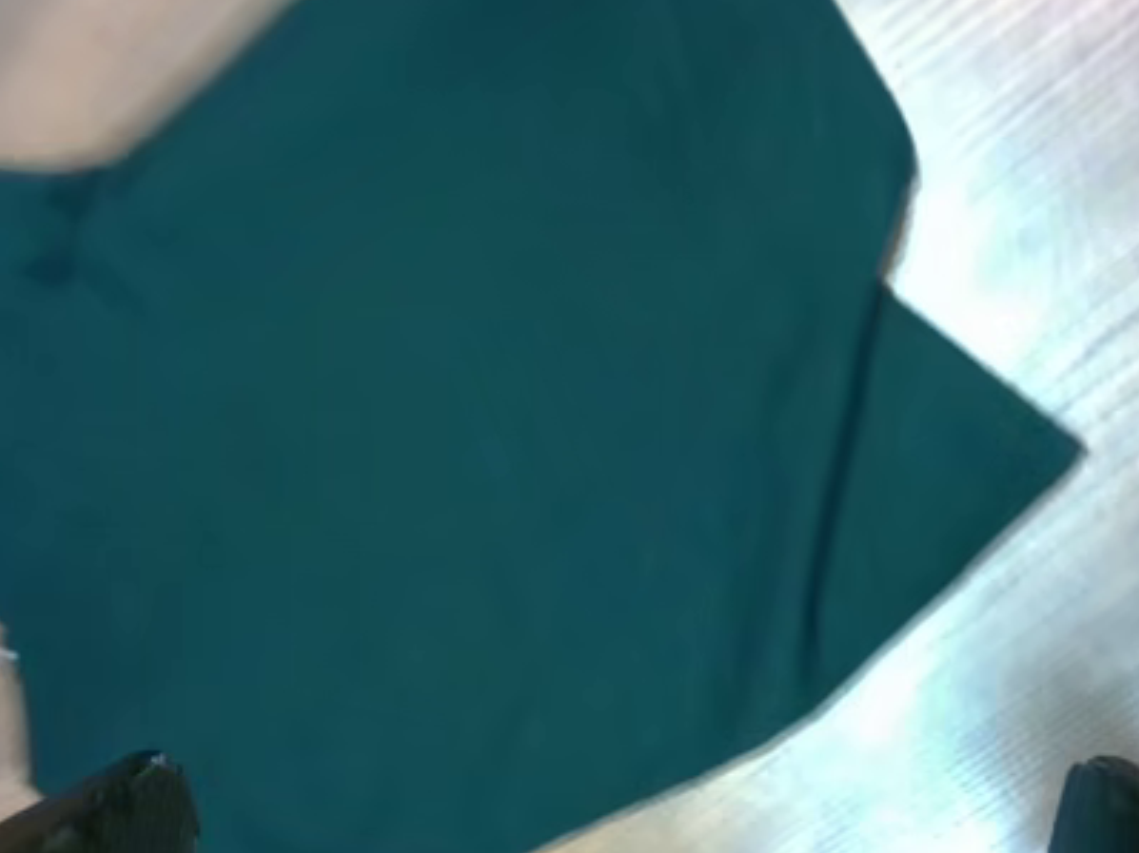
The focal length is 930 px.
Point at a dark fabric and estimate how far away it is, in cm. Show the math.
Location: (469, 457)
Edge pixels: (254, 47), (652, 795)
Size in pixels = √((652 − 254)² + (795 − 47)²) = 847 px
True size ≈ 44.2 cm
Distance = focal length × true size / size in pixels = 930 × 44.2 / 847 = 48.5 cm
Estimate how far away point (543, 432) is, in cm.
44.7
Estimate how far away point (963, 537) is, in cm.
38.2
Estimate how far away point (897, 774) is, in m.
0.396
